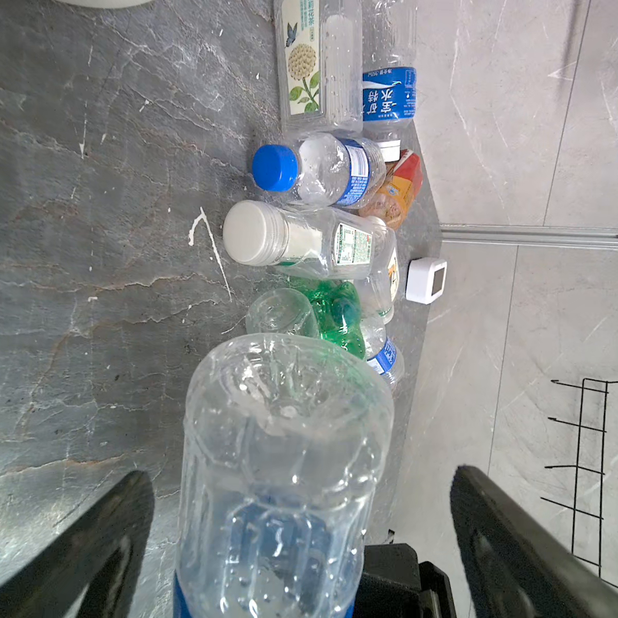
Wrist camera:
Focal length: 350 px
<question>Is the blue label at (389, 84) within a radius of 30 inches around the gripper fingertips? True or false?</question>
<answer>true</answer>
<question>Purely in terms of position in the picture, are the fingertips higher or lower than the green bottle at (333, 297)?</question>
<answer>lower</answer>
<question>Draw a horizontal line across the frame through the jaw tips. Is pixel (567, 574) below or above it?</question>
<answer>below</answer>
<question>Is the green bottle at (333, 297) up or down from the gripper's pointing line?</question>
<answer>down</answer>
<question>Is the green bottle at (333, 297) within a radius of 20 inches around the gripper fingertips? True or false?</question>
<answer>true</answer>
